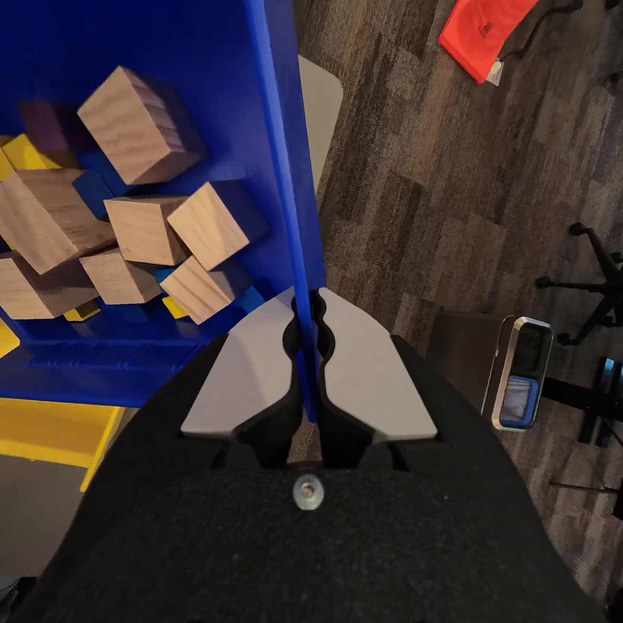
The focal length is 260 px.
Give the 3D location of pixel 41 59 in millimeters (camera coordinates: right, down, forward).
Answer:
(-146, -136, 141)

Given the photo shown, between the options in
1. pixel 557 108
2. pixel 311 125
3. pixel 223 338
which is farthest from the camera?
pixel 557 108

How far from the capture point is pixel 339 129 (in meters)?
1.091

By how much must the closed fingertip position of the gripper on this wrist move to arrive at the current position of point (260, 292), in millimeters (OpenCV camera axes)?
(-37, -4, 47)

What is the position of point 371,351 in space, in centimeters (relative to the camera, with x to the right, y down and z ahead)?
(2.0, 1.3, 8.7)

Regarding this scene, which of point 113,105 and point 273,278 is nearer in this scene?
point 113,105

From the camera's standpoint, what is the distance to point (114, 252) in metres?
0.172

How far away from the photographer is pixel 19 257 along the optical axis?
17.6 centimetres

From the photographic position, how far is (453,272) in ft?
4.279

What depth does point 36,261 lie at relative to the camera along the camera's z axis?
169mm

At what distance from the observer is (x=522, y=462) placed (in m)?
1.542

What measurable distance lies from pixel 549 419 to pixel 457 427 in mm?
2153

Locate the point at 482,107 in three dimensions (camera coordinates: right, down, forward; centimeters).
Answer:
(83.9, -99.7, 127.9)

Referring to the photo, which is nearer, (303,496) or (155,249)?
(303,496)

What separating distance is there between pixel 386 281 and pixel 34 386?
117.6 cm

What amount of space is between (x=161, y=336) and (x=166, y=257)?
0.209 feet

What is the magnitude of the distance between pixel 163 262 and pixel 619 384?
2.646 meters

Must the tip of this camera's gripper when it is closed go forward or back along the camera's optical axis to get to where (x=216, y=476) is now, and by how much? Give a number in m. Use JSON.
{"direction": "back", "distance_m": 0.092}

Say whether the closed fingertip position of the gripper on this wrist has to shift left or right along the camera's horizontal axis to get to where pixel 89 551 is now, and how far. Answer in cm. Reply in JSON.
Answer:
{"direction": "left", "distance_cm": 3.7}

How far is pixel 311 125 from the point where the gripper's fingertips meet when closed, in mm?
354

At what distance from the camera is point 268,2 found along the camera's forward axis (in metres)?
0.072

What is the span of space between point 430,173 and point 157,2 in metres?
1.364

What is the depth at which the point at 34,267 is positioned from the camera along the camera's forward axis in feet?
0.564

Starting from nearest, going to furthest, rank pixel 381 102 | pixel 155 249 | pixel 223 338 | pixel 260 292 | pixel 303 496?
1. pixel 303 496
2. pixel 223 338
3. pixel 155 249
4. pixel 260 292
5. pixel 381 102

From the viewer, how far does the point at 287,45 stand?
3.79 inches

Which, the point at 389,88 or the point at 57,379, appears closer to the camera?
the point at 57,379

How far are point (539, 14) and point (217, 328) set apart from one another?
7.415 feet
